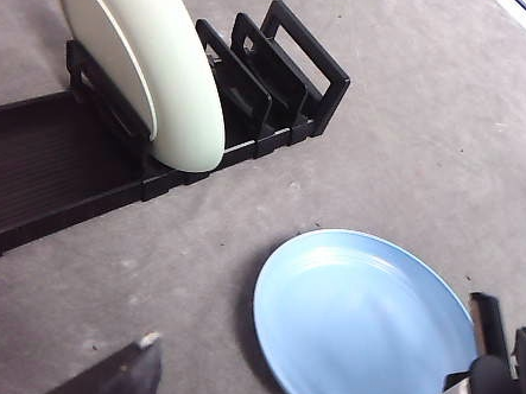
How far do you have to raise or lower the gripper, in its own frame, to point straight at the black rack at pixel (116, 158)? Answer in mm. down 40
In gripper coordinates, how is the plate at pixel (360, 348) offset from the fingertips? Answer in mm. right 16, then down 186, then forward 275
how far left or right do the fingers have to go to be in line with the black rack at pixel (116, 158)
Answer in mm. left 186
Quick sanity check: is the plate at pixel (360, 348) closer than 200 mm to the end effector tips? No.
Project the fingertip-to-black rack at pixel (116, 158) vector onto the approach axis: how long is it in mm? 333
